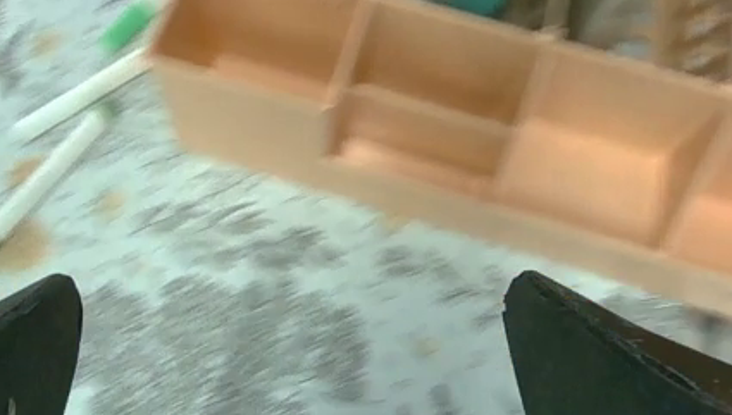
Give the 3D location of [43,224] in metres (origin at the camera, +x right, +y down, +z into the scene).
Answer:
(-0.165, 0.009, 0.366)

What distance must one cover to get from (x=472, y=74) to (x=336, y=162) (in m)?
0.07

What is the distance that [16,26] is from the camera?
1.333 ft

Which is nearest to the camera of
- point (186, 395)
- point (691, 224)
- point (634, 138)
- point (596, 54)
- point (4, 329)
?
point (4, 329)

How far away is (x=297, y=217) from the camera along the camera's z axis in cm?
38.1

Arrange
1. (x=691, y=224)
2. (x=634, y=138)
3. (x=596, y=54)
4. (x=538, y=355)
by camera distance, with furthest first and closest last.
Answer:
(x=691, y=224) > (x=634, y=138) > (x=596, y=54) > (x=538, y=355)

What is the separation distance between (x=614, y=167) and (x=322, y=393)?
0.18 m

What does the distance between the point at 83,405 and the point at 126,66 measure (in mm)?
179

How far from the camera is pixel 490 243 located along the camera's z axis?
1.262ft

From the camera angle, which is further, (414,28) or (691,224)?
(691,224)

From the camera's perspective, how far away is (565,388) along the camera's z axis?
0.12 meters

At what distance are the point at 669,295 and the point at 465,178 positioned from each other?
115 millimetres

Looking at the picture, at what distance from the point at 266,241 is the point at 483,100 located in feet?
0.42

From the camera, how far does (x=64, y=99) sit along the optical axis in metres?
0.38

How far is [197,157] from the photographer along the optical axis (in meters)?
0.39

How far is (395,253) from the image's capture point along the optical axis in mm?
378

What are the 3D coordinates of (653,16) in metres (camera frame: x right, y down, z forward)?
(0.163, -0.109, 0.440)

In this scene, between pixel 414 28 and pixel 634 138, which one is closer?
pixel 414 28

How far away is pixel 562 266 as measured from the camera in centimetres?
38.4

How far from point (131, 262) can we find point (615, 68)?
0.791 ft

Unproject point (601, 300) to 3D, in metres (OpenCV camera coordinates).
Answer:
(0.116, 0.046, 0.382)

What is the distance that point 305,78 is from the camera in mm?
406
